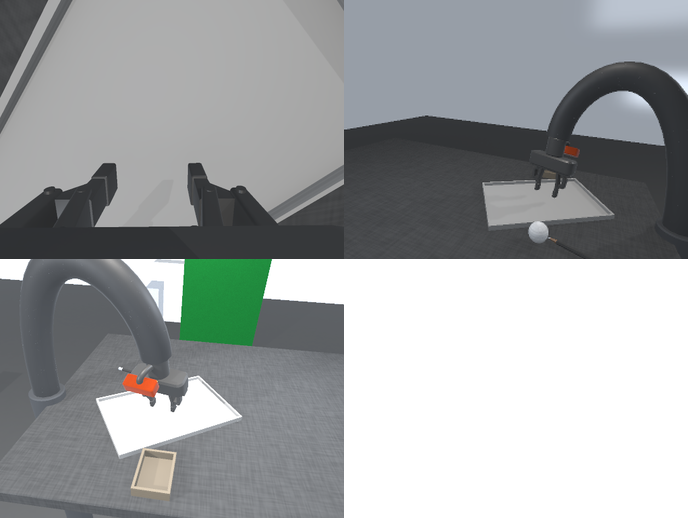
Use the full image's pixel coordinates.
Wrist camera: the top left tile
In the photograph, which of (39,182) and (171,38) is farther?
(39,182)

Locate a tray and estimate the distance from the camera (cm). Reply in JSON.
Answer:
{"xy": [177, 102], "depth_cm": 11.8}

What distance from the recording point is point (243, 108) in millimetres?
119

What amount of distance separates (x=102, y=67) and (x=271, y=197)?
15.9 centimetres

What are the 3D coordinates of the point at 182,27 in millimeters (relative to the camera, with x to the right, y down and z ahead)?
(6, -56, 100)

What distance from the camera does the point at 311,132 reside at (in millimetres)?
125

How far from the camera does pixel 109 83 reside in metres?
0.114

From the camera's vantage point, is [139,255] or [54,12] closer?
[139,255]

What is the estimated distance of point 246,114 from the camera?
12.0cm

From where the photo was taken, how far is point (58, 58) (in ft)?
0.354

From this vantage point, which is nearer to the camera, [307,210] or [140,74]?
[140,74]

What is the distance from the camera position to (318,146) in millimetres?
129

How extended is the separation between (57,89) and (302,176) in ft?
0.609

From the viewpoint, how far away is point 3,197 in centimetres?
15.6

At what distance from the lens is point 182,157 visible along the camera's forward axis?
13.6 centimetres

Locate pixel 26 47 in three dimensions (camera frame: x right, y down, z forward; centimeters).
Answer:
(-7.8, -4.4, 9.7)

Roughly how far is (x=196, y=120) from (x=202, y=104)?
0.012m

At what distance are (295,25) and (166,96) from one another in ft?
0.263
